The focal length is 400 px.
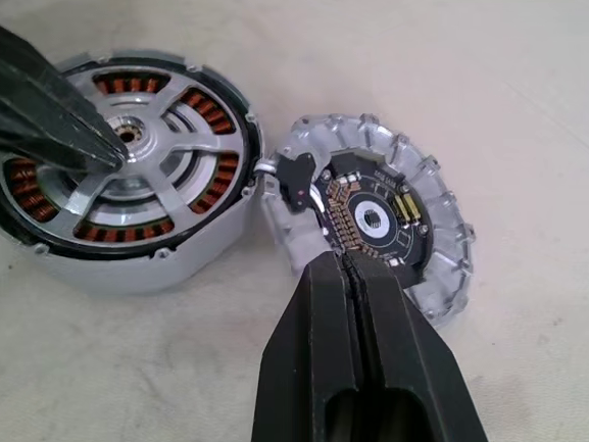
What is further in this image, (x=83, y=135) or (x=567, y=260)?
(x=567, y=260)

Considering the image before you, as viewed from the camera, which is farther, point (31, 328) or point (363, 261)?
point (31, 328)

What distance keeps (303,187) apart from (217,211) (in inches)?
1.24

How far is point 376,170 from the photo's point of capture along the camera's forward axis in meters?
0.17

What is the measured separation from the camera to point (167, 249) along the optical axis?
133 mm

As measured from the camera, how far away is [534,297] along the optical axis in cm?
17.2

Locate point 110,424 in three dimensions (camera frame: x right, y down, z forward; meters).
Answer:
(-0.058, 0.065, 0.127)

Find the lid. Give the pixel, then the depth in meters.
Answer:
(374, 223), 0.155 meters

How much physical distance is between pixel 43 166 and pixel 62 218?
0.02m

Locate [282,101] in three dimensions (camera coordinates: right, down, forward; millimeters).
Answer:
(-6, -59, 202)

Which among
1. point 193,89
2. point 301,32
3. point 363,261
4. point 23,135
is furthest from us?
point 301,32

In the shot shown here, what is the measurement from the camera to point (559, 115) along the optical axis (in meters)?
0.24

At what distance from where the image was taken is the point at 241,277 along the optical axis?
155 millimetres

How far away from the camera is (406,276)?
0.15 metres

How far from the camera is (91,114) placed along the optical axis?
0.13m

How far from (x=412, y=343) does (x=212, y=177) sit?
0.343ft

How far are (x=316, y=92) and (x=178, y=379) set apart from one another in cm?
15.0

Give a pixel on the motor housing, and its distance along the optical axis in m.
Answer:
(124, 172), 0.138 m

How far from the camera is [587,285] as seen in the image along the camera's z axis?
0.18 metres
